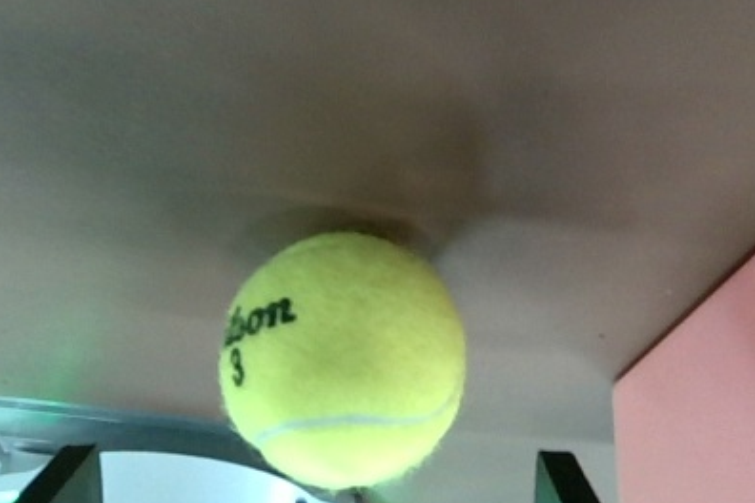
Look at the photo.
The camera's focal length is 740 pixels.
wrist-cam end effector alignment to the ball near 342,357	0.3 centimeters to the right and 2.1 centimeters up
